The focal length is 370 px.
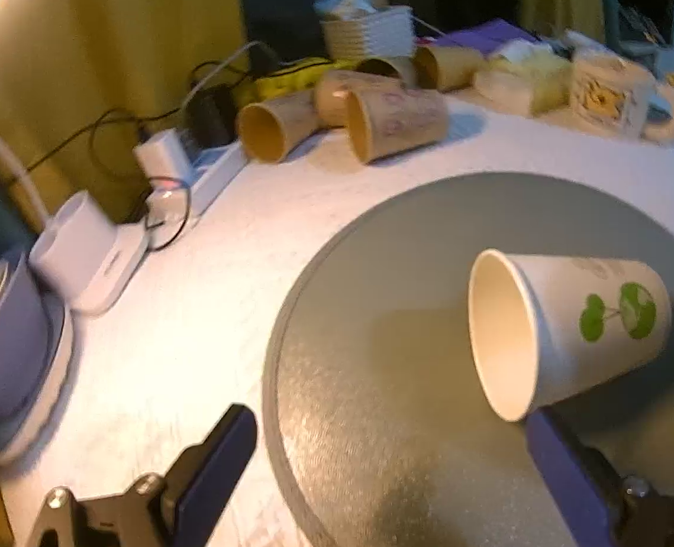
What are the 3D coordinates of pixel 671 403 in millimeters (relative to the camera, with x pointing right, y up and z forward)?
(172, -63, 118)

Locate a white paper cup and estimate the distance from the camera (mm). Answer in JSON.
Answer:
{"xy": [569, 327], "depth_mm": 105}

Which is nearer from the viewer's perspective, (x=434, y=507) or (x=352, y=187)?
(x=434, y=507)

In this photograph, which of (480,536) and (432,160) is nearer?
(480,536)

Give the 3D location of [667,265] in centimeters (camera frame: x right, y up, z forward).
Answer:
(22.7, 1.4, 17.4)

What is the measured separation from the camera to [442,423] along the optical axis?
153mm

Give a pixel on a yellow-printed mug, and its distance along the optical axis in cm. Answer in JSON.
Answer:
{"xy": [616, 93], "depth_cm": 25.3}

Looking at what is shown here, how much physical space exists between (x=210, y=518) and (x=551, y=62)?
499mm

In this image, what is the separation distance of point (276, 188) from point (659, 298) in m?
0.316

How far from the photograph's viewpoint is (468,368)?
169 mm

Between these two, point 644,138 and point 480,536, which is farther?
point 644,138

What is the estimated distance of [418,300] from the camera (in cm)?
20.6

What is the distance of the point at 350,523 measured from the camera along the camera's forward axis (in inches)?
5.17

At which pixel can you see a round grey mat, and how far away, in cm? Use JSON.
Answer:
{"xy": [392, 404], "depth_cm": 16.7}

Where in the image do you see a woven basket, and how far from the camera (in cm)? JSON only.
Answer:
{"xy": [368, 31], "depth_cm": 40.5}

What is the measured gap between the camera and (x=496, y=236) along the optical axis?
22.7 cm

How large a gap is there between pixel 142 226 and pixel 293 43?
0.416 meters

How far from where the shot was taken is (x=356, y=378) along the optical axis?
7.13 inches

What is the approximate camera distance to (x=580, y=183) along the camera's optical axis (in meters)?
0.249

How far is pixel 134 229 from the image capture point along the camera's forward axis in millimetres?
331

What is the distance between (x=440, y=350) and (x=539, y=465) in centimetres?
9.6
